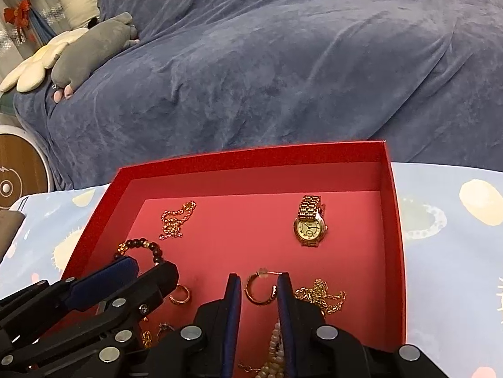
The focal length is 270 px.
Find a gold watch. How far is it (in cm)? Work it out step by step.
Position in the image: (310, 223)
Endpoints: (310, 195), (310, 246)
Size in pixels = 246 - 195 = 51 px
True size ≈ 3.5 cm
Distance from the camera = focal length · true size / size in pixels = 270 · 3.5 / 51 = 18.5 cm
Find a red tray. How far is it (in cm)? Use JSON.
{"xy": [257, 164], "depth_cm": 20.5}
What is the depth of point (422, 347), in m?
0.12
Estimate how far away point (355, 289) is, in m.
0.16
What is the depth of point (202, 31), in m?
0.72
